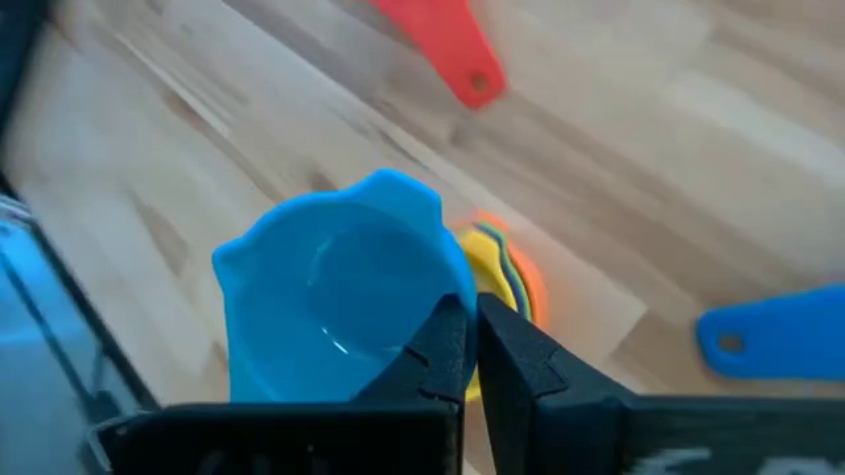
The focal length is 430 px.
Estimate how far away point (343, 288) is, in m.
0.128
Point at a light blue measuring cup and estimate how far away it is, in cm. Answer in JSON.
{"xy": [342, 290], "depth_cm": 12.8}
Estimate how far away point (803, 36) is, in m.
0.187
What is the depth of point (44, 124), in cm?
47.7
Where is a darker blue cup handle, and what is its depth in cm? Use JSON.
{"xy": [774, 335], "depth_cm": 17.5}
